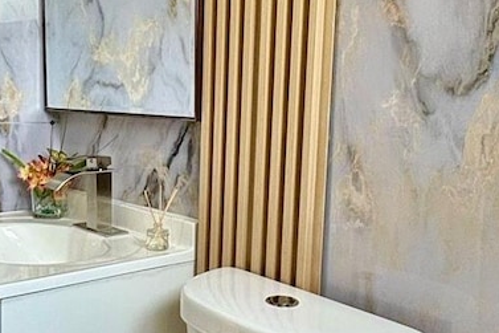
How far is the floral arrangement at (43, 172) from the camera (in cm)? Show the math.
Edge pixels: (4, 158), (86, 157)
Physical span ≈ 21.6 cm
Span in the image = √((86 − 4)² + (158 − 157)²) = 82 px
Focal length ≈ 710 px
Depth = focal length × physical span / span in the image = 710 × 21.6 / 82 = 187.0 cm
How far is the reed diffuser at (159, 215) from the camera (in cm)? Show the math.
Edge pixels: (162, 185), (149, 250)
Physical span ≈ 15.2 cm
Span in the image = √((162 − 149)² + (250 − 185)²) = 66 px
Depth = focal length × physical span / span in the image = 710 × 15.2 / 66 = 163.5 cm
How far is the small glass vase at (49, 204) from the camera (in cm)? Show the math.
Edge pixels: (31, 204), (68, 204)
Physical span ≈ 9.9 cm
Span in the image = 68 − 31 = 37 px
Depth = focal length × physical span / span in the image = 710 × 9.9 / 37 = 190.0 cm
